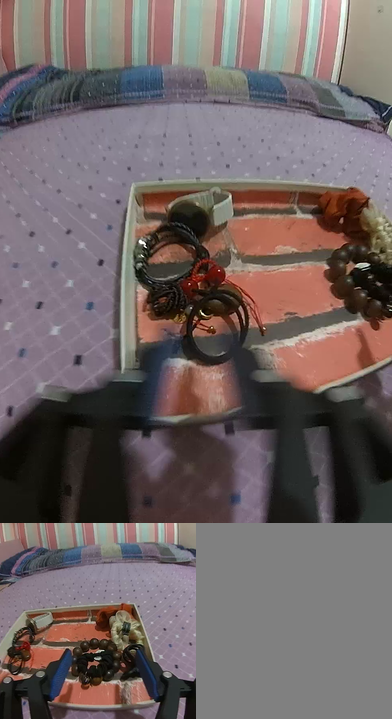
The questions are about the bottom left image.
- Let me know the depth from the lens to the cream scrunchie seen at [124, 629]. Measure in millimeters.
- 233 mm
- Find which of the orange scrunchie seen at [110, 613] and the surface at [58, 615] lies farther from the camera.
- the surface at [58, 615]
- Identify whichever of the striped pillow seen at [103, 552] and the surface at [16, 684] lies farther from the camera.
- the striped pillow seen at [103, 552]
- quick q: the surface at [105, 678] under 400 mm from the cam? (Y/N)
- Y
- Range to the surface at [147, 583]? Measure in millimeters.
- 479 mm
